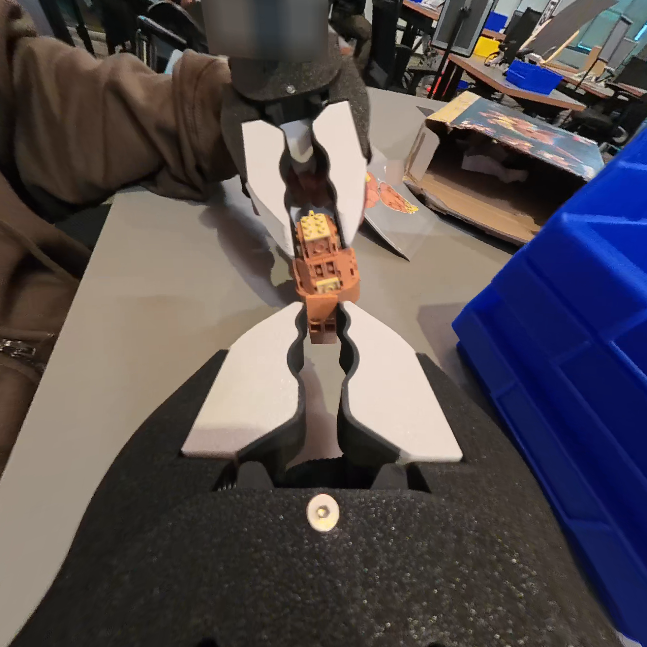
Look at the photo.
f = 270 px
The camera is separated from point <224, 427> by 69 mm.
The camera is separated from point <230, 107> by 179 mm.
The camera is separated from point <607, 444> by 132 mm.
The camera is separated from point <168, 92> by 232 mm.
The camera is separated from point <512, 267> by 170 mm.
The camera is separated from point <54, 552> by 127 mm.
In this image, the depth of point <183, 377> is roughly 185 mm.
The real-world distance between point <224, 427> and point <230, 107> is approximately 205 mm.
